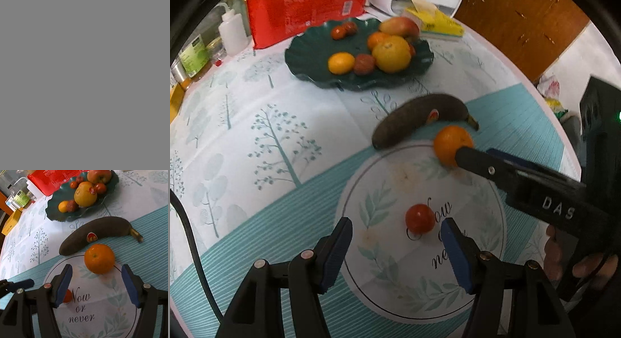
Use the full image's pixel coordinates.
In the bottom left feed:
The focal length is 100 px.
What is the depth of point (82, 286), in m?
0.157
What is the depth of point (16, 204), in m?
0.447
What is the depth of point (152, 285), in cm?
11.8
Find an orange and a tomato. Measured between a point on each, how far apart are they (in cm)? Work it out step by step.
Orange: at (99, 258), depth ≈ 13.3 cm
Tomato: at (68, 297), depth ≈ 14.2 cm
Difference across the image ≈ 8.7 cm
Depth difference = 14.2 − 13.3 = 0.9 cm
Straight-line distance = √(difference across the image² + depth difference²) = √(8.7² + 0.9²) = 8.7 cm
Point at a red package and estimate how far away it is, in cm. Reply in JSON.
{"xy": [63, 170], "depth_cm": 32.0}
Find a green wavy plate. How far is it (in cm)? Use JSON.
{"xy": [52, 208], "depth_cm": 28.3}
